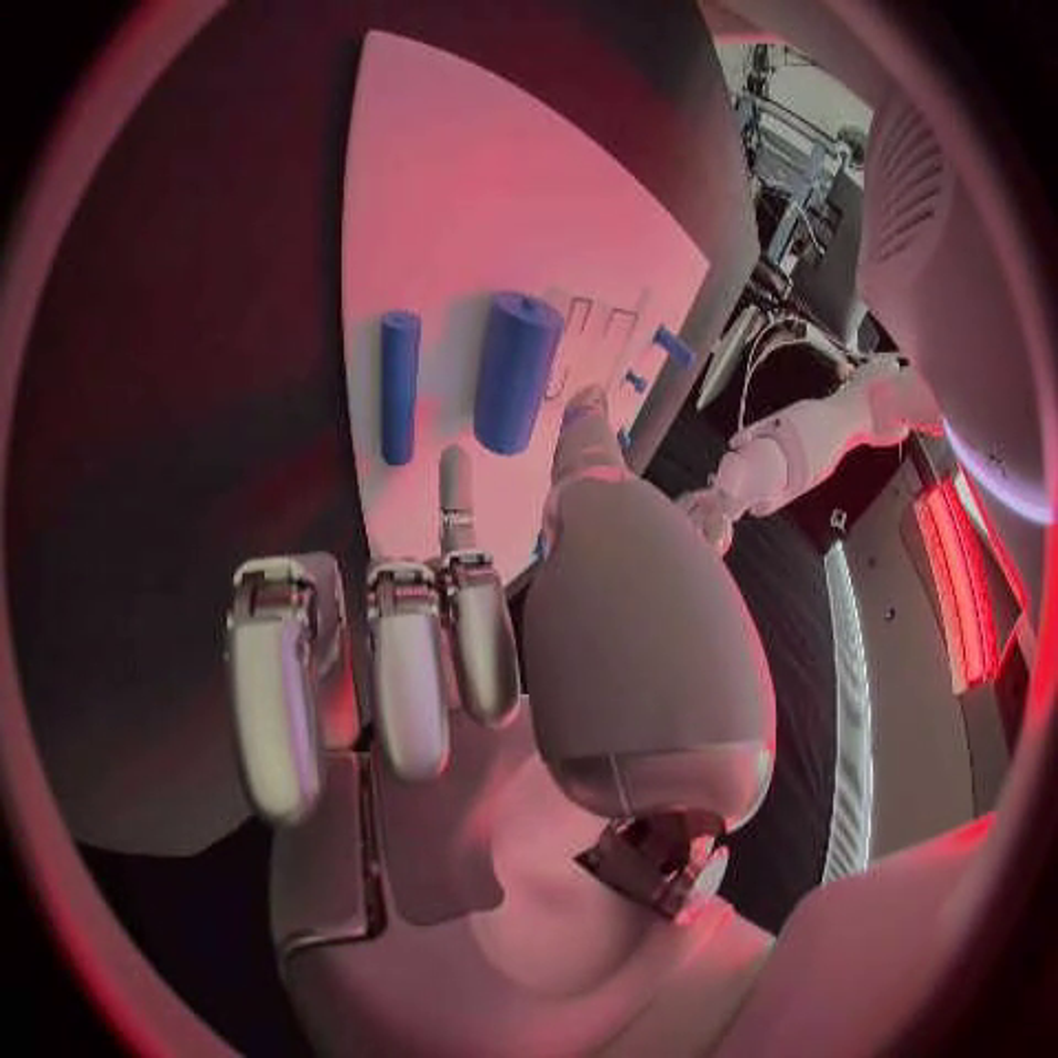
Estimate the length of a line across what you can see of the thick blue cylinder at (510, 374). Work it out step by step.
Physical size ~ 3.2 cm
Endpoints: (479, 367), (547, 384)
Size in the image = sqrt((547 - 479)**2 + (384 - 367)**2) = 70 px
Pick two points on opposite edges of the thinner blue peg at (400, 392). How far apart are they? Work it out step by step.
Physical size ~ 4.9 cm
Endpoints: (400, 314), (400, 463)
Size in the image = 463 - 314 = 149 px
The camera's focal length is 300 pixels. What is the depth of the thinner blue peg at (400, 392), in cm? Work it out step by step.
Depth = focal length * physical size / size in the image = 300 * 4.9 / 149 = 9.9 cm
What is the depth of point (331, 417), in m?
0.105
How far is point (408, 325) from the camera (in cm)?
8.8
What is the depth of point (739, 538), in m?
1.312
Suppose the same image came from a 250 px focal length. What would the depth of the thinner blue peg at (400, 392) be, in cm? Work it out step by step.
Depth = focal length * physical size / size in the image = 250 * 4.9 / 149 = 8.2 cm
